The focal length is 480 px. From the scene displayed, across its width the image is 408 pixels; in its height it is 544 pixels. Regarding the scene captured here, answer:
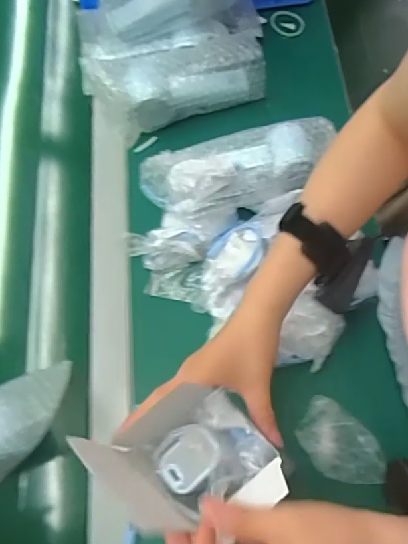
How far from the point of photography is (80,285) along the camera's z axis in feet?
2.223

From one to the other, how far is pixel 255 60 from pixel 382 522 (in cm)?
51.3

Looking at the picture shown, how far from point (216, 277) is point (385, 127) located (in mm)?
239

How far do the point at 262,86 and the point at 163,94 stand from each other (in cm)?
12.8

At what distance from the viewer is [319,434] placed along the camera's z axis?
46.7 centimetres

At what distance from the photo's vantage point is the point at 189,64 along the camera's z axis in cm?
58.2

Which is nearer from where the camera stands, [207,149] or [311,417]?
[311,417]

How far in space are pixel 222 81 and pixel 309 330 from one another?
1.081 ft

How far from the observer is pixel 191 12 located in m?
0.606

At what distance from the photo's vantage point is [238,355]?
0.365 meters

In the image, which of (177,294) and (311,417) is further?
(177,294)

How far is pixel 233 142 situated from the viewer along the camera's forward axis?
1.812 feet

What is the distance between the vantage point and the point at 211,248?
0.545 meters

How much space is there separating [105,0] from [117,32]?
3.7cm

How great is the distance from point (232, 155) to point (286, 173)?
6.6cm

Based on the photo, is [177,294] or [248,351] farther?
[177,294]

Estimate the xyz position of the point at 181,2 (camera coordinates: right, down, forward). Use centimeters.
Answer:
(-2.2, -33.1, 59.6)

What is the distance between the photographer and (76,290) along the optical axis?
67.4 cm

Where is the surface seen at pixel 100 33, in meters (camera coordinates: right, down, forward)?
(-0.129, -0.314, 0.660)

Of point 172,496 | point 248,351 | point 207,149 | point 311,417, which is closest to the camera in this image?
point 172,496

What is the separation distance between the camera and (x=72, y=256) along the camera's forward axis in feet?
2.209

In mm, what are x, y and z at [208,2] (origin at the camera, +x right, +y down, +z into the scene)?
(11, -338, 604)

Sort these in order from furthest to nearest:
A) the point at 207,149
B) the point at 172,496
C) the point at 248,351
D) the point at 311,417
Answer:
the point at 207,149 > the point at 311,417 > the point at 248,351 > the point at 172,496
